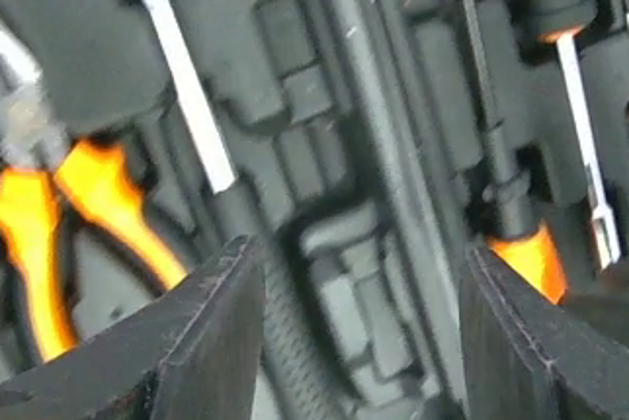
Going 6 inches along the direction the fingers point: short of the pliers at (x=18, y=135) still?
[A] Yes
[B] No
Answer: B
How much reach is still needed along the approach axis to get level with the hammer at (x=163, y=26)?
[A] 0.9 inches
[B] 3.4 inches
[C] 1.8 inches
[D] 0.5 inches
Answer: B
Where does the pliers at (x=18, y=135) sit laterally compared with the fingertips?
[A] left 3.7 inches
[B] right 3.7 inches
Answer: A
In which direction and by how much should the end effector translate sideways to align with the hammer at (x=163, y=26)?
[A] right 2.2 inches
[B] left 2.2 inches
Answer: B
